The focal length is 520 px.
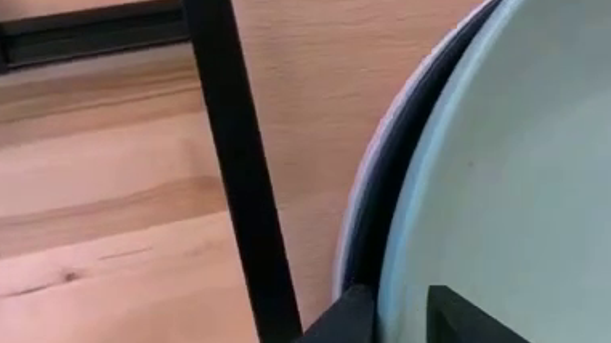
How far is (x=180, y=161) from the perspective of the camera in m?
0.30

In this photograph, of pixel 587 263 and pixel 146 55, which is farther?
pixel 146 55

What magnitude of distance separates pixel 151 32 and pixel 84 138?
0.07 metres

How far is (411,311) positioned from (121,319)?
23.2cm

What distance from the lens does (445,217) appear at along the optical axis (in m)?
0.12

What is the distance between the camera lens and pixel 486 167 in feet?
0.40

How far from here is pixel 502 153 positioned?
122mm

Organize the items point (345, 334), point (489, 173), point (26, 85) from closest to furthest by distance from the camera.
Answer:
point (345, 334)
point (489, 173)
point (26, 85)

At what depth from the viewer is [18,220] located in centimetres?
29.1

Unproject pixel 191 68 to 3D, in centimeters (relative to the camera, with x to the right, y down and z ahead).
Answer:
(-6.2, -5.6, 30.0)

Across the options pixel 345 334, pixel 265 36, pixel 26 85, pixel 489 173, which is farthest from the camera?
pixel 26 85

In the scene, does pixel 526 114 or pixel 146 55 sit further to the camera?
pixel 146 55

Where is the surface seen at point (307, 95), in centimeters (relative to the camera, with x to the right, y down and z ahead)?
(0.1, -2.2, 15.8)

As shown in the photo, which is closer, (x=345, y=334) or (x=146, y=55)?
(x=345, y=334)

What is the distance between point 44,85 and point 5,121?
2.7 centimetres

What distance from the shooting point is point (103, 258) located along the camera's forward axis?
296 mm

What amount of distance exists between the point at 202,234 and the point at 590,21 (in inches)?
9.10

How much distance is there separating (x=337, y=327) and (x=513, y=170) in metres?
0.07

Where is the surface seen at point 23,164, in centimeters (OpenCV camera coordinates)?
(-14.8, -0.3, 29.1)

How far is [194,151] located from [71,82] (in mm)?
72

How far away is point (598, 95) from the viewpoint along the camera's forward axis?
0.13 m

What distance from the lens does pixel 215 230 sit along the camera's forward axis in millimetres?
302

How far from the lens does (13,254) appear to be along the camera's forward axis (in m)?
0.29
